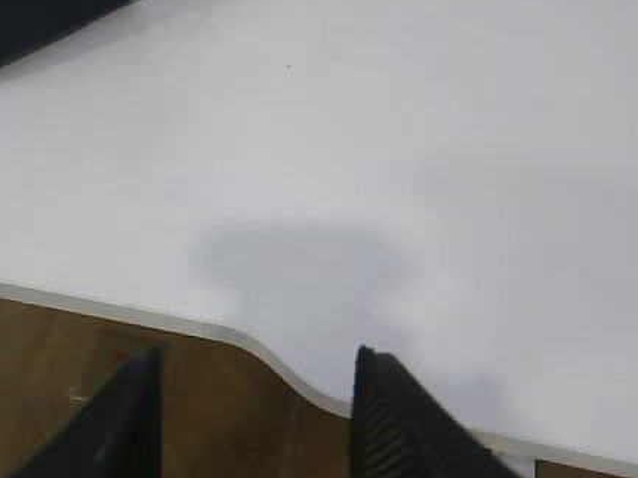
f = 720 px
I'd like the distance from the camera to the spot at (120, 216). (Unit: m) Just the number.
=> 0.366
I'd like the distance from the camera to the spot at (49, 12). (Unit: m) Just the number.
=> 0.408
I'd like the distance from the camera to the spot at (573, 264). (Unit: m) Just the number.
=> 0.372
